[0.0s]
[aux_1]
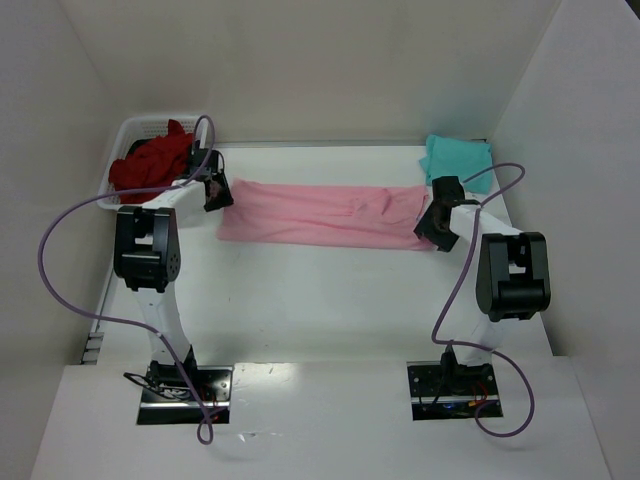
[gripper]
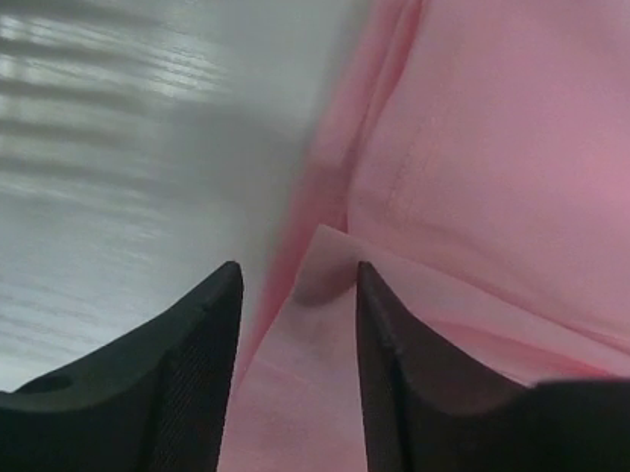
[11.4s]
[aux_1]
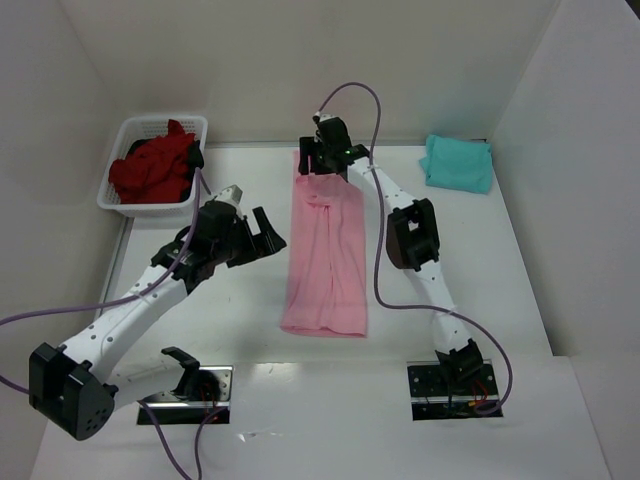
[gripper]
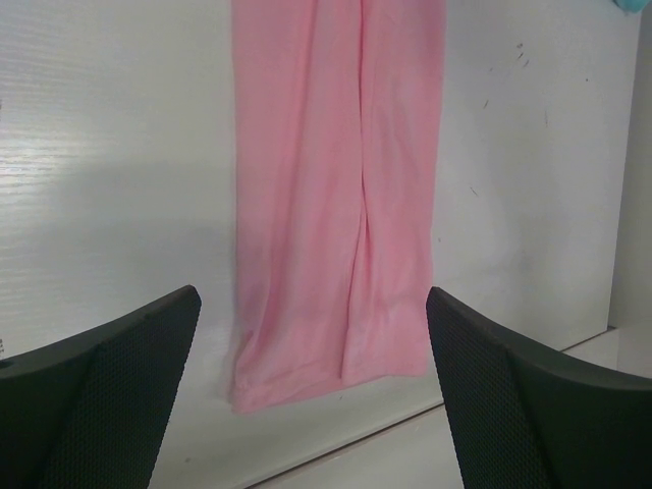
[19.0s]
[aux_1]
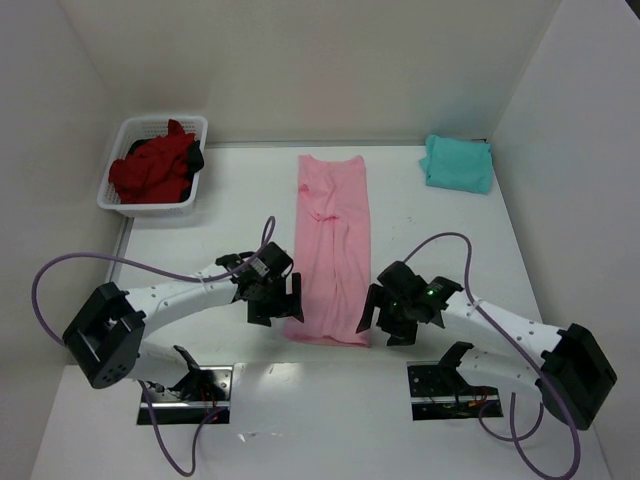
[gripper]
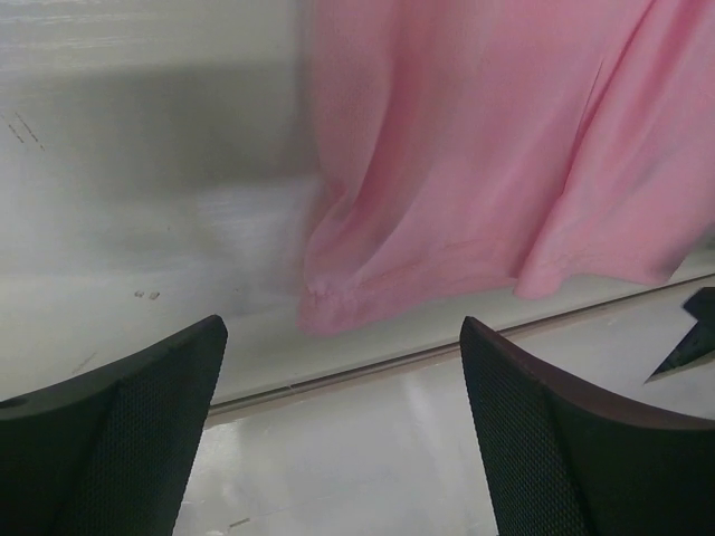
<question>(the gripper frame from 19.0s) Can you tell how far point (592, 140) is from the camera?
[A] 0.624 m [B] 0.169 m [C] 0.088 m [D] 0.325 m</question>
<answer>B</answer>
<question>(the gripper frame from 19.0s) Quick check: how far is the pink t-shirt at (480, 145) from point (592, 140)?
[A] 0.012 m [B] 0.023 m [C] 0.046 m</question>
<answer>C</answer>
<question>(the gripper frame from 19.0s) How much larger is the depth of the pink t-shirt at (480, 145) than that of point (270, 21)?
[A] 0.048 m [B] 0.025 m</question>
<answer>A</answer>
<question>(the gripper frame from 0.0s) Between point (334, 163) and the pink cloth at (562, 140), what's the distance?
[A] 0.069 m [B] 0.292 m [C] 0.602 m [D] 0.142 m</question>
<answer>A</answer>
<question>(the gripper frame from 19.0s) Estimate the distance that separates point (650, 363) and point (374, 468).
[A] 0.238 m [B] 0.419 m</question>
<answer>A</answer>
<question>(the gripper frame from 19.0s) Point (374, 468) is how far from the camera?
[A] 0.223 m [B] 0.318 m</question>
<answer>B</answer>
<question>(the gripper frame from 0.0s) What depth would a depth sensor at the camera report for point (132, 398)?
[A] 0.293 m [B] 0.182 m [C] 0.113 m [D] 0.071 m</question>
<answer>D</answer>
